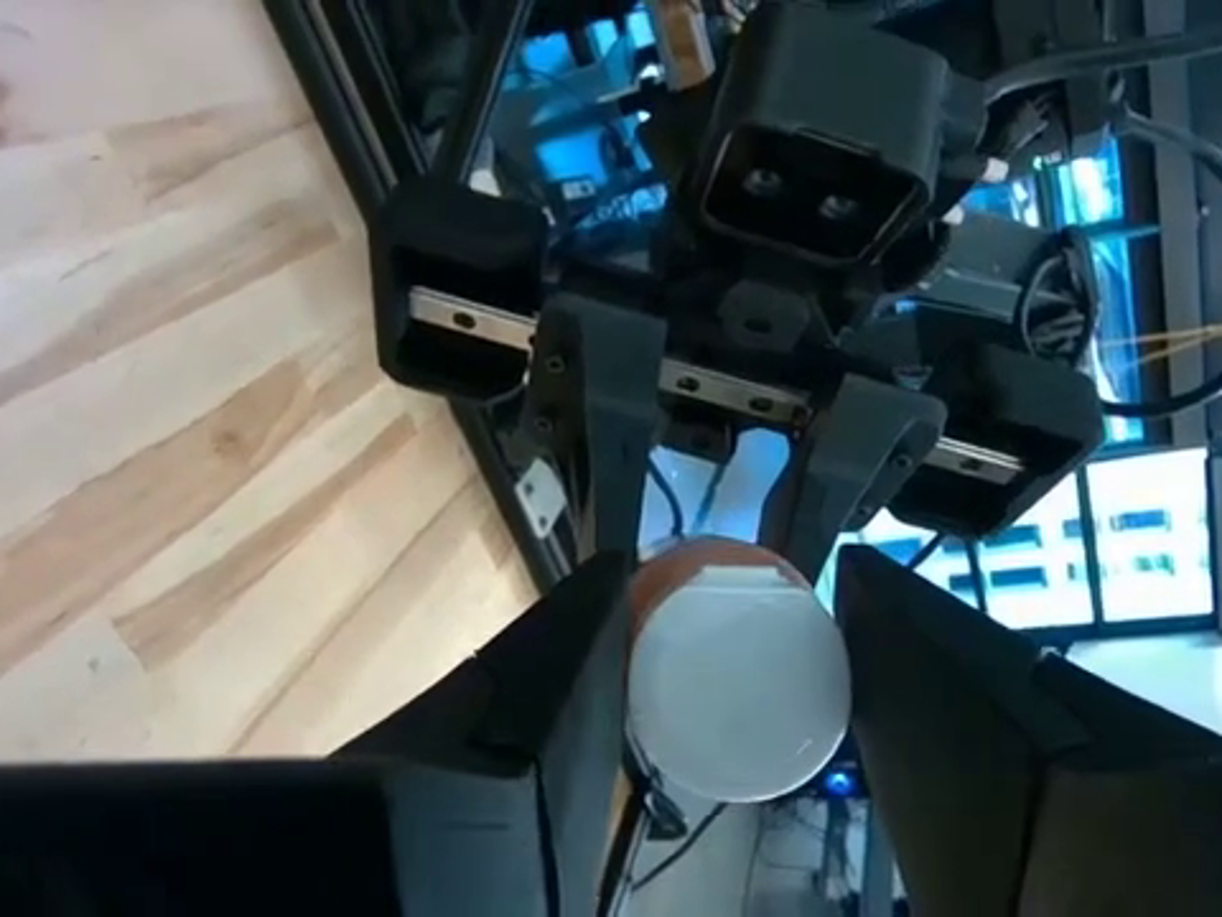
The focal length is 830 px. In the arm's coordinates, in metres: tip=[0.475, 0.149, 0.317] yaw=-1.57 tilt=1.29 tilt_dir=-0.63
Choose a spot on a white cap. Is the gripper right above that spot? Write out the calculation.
White cap: pixel (737, 668)
Where the gripper would land: left of the picture
Offset right in the picture ≈ -0.011 m, ignoring height (the point only appears right of the landing spot because of the viewpoint)
Offset up in the picture ≈ -0.013 m
Picture right, in the arm's axes = (cos(yaw), sin(yaw)) = (cos(-1.57), sin(-1.57)) = (0.001, -1.000)
Picture up, in the arm's axes = (-sin(yaw), cos(yaw)) = (1.000, 0.001)
Move = offset right · picture right + offset up · picture up = -0.011 · (0.001, -1.000) + (-0.013) · (1.000, 0.001) = (-0.013, 0.011) m
Target = tip + move = (0.475, 0.149) + (-0.013, 0.011) = (0.462, 0.160) m
Length of the move = √((-0.013)² + 0.011²) = 0.017 m
Lined up (within 0.02 m)? 0.017 < 0.02, so yes
